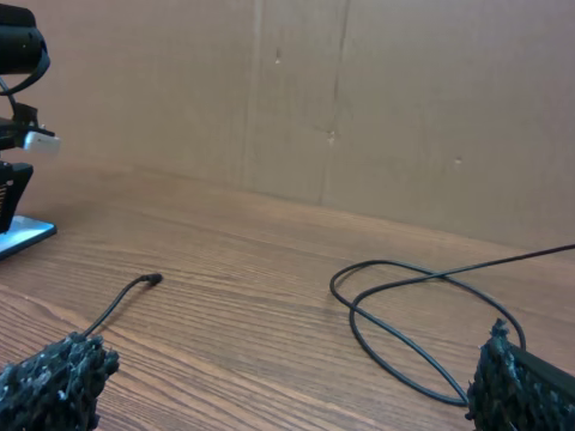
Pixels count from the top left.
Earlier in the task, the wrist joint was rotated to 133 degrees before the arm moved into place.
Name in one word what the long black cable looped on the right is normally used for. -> Connecting
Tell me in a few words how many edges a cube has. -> Twelve edges
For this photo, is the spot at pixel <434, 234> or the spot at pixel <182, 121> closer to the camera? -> spot at pixel <434, 234>
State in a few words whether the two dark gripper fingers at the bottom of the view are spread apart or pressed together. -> Spread apart
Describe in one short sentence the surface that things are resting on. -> Things are resting on a brown surface with a wood grain.
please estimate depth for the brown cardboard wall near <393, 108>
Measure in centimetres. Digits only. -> 57.1
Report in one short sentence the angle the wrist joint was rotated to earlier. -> The wrist joint was rotated to 133 degrees.
